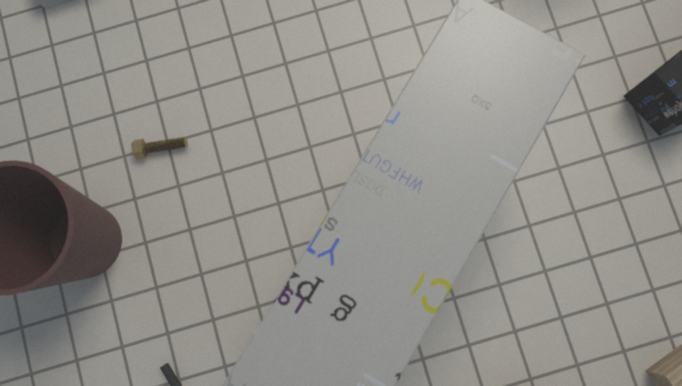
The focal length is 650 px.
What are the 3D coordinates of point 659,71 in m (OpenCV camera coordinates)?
(0.200, -0.076, 0.404)

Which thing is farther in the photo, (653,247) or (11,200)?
(653,247)

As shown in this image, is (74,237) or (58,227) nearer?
(74,237)

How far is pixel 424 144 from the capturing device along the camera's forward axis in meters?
0.290

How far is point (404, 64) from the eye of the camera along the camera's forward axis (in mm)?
463

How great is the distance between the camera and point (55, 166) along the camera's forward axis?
0.461 m

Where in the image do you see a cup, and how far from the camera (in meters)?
[47,230], 0.443 meters

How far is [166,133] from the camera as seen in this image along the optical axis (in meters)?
0.462

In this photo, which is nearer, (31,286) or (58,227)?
(31,286)

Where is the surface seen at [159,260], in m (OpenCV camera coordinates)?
(-0.126, 0.047, 0.448)

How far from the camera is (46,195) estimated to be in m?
0.414

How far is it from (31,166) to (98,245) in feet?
0.218

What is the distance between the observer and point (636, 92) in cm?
43.5

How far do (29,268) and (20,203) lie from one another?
0.139 feet

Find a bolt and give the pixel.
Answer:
(156, 146)

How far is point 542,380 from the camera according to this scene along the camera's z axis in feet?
1.399

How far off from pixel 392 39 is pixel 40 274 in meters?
0.286

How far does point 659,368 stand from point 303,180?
26.3cm

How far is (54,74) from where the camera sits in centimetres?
47.2
